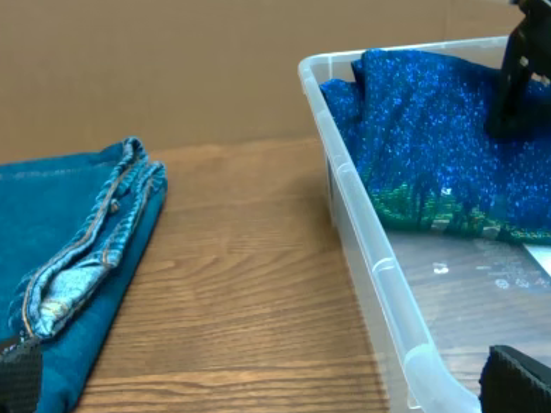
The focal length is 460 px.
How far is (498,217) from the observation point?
354 mm

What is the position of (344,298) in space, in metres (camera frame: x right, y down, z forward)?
(0.051, 0.069, 0.346)

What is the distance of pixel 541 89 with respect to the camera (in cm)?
34.3

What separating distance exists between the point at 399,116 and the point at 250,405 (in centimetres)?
25.5

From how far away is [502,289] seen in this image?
337 millimetres

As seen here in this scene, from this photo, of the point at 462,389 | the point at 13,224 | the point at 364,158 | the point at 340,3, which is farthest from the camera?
the point at 340,3

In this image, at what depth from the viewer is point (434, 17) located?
1.839 ft

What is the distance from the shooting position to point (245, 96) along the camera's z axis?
599 mm

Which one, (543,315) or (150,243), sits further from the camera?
(150,243)

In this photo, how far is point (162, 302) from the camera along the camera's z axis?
0.36m

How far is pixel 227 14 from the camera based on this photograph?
54.7 cm

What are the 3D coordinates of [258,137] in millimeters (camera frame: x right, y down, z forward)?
(-24, -95, 630)

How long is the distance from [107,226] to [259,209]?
0.516 feet

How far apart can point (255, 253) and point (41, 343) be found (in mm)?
187

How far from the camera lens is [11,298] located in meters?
0.31

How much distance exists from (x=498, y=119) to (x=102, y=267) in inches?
12.65

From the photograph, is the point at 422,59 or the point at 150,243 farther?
the point at 150,243

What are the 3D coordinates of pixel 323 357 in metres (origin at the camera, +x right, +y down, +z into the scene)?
(0.031, 0.098, 0.300)

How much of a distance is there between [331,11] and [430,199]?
30.4cm

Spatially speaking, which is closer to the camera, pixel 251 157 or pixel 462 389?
pixel 462 389

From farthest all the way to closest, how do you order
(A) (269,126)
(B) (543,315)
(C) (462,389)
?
(A) (269,126) → (B) (543,315) → (C) (462,389)

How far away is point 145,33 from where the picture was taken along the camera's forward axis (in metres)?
0.55
